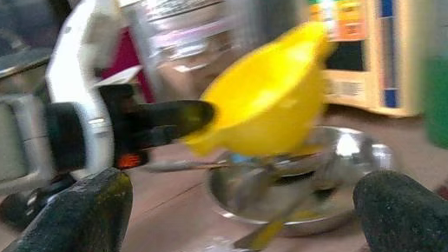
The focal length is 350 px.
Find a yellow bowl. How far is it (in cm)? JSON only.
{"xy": [251, 94], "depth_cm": 30.2}
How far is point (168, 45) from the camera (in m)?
0.426
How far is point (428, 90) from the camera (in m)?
0.310
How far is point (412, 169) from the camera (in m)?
0.302
